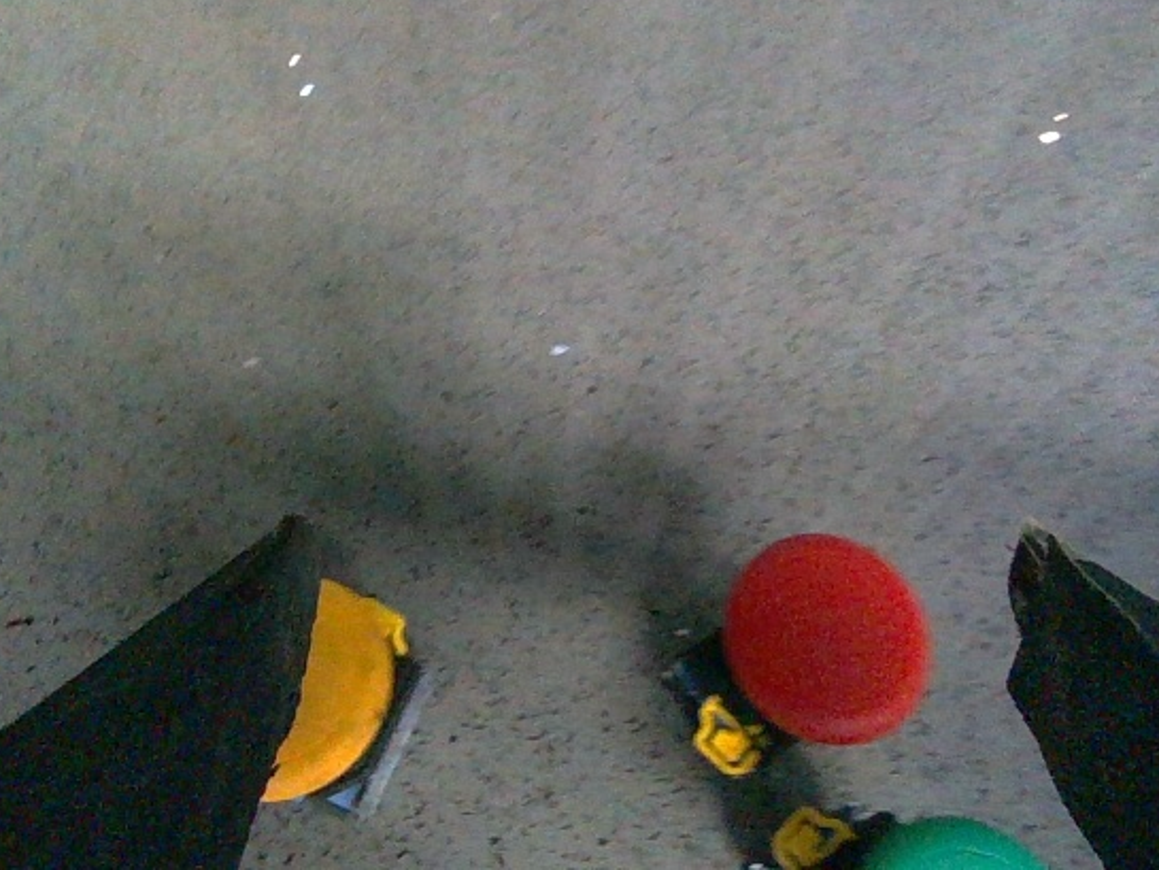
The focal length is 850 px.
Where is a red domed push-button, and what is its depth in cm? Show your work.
Pixel: (824, 630)
Edges: (760, 708), (896, 573)
Size in the image = √((896 − 760)² + (708 − 573)²) = 192 px
True size ≈ 3.6 cm
Distance from the camera = focal length × true size ÷ size in the image = 850 × 3.6 ÷ 192 = 15.9 cm
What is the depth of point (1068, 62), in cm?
36.7
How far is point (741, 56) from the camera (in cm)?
35.9
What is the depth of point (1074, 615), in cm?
8.7
